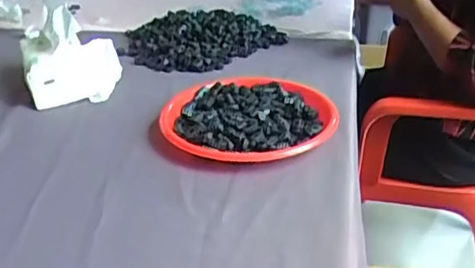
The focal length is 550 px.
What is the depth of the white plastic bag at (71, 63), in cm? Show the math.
Edge pixels: (64, 4), (64, 105)
Real size ≈ 14.9 cm
Size in the image = 105 - 4 = 101 px
Depth = focal length × real size / size in the image = 550 × 14.9 / 101 = 81.1 cm
